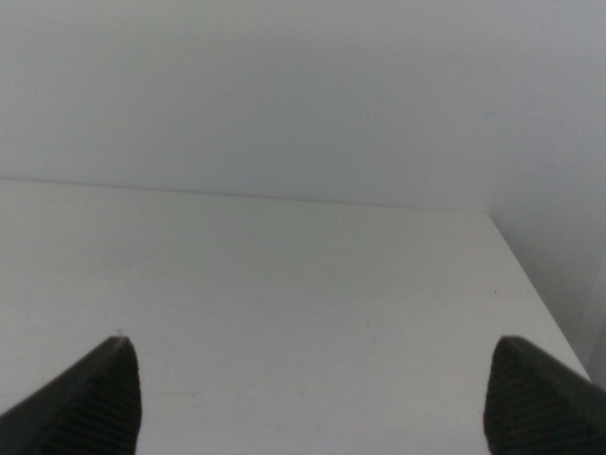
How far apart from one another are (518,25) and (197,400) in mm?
465

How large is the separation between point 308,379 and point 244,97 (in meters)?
0.332

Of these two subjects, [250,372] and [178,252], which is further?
[178,252]

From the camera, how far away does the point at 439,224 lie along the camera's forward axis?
24.68 inches

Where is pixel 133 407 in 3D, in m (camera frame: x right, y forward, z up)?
(-0.034, 0.112, -0.036)

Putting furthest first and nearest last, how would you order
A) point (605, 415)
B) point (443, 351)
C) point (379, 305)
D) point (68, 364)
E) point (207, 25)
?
1. point (207, 25)
2. point (379, 305)
3. point (443, 351)
4. point (68, 364)
5. point (605, 415)

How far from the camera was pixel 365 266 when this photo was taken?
0.533 meters

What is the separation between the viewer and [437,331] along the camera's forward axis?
45.1 cm

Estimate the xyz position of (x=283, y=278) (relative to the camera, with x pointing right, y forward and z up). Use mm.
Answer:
(-17, 501, -45)

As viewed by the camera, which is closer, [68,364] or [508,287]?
[68,364]

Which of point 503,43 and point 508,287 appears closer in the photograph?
point 508,287

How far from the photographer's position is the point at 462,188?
25.85 inches

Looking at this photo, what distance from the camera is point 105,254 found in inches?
20.29

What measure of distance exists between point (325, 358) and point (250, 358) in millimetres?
53

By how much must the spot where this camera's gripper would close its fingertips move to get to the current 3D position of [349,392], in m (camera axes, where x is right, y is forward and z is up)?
(0.028, 0.263, -0.078)

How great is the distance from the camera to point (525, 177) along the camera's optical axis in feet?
2.128

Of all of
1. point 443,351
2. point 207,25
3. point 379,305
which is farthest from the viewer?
point 207,25

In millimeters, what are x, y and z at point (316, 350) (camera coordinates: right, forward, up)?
(10, 417, -90)

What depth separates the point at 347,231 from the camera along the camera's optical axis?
59.3 cm

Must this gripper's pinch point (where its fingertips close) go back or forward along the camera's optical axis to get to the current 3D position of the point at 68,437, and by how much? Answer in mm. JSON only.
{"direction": "back", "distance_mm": 34}

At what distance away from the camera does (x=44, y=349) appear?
0.393 m

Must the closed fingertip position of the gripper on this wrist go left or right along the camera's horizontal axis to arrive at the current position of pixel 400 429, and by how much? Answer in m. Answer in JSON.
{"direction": "right", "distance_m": 0.058}

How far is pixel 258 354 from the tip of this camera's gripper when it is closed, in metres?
0.297

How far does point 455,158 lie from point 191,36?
0.311 metres

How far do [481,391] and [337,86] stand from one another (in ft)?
1.120

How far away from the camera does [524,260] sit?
70.0 centimetres

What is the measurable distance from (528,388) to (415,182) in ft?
1.849
